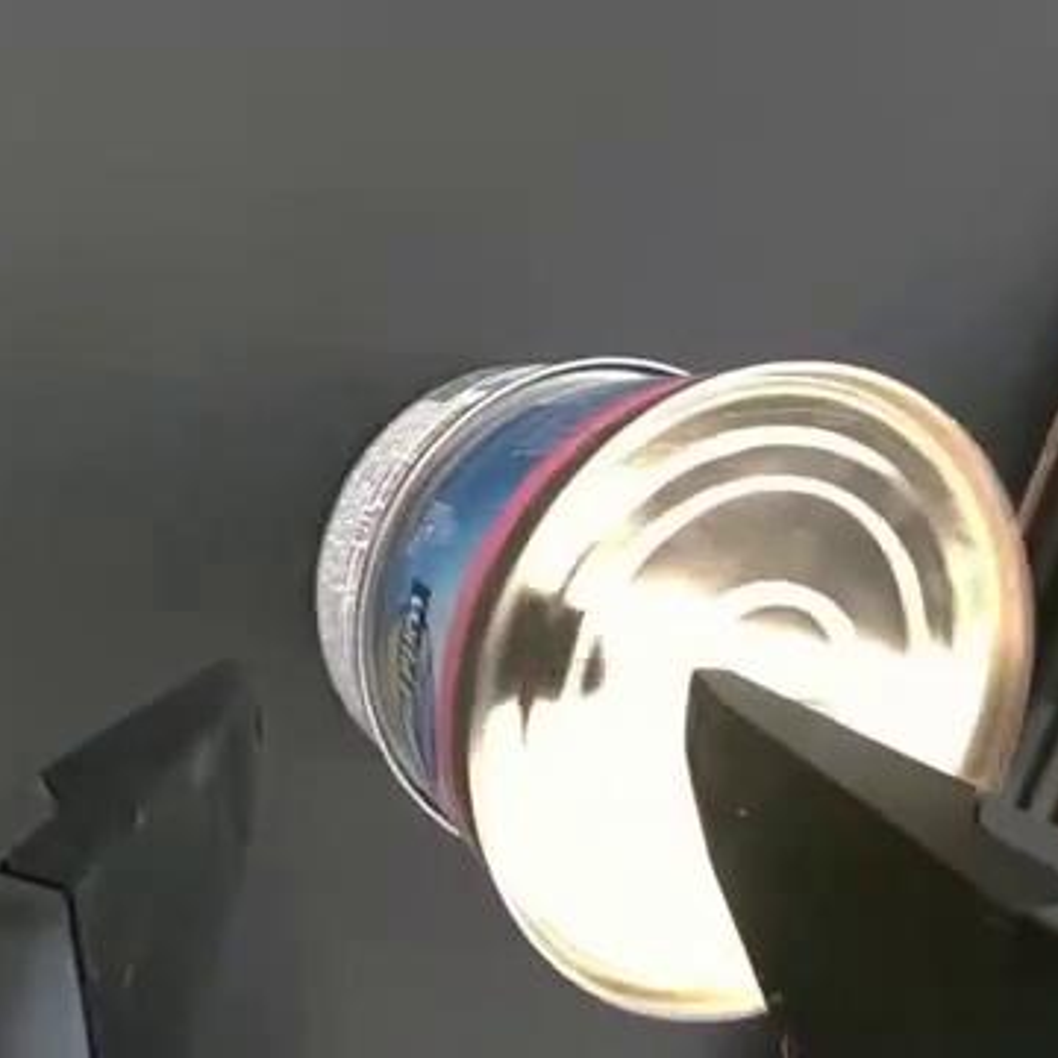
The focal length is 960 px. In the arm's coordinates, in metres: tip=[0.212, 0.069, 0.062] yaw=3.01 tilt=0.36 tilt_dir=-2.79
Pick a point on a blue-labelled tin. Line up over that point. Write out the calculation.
Blue-labelled tin: at (418, 630)
Spot straight below the gripper: (481, 685)
Offset right in the picture ≈ -0.001 m
Offset up in the picture ≈ 0.002 m
Picture right, in the arm's axes = (cos(yaw), sin(yaw)) = (cos(3.01), sin(3.01)) = (-0.991, 0.131)
Picture up, in the arm's axes = (-sin(yaw), cos(yaw)) = (-0.131, -0.991)
Move = offset right * picture right + offset up * picture up = -0.001 * (-0.991, 0.131) + 0.002 * (-0.131, -0.991) = (0.001, -0.002) m
New position = tip + move = (0.212, 0.069) + (0.001, -0.002) = (0.213, 0.067) m
Distance to move = sqrt(0.001^2 + (-0.002)^2) = 0.002 m
Lined up already (within 0.02 m)? 0.002 < 0.02, so yes
